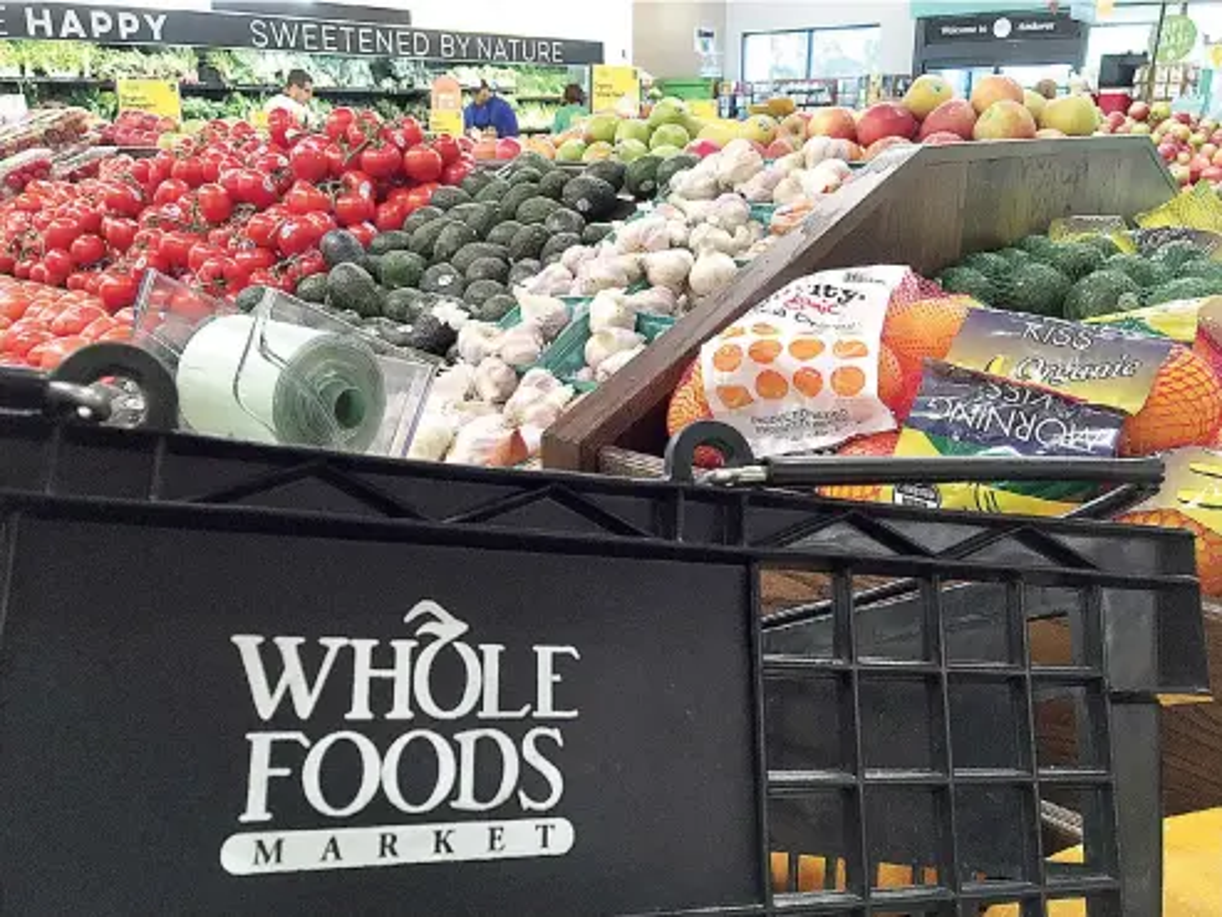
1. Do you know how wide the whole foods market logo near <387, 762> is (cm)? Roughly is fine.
17 centimetres
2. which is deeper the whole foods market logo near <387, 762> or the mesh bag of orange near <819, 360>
The mesh bag of orange
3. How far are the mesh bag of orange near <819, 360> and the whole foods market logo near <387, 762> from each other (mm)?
849 millimetres
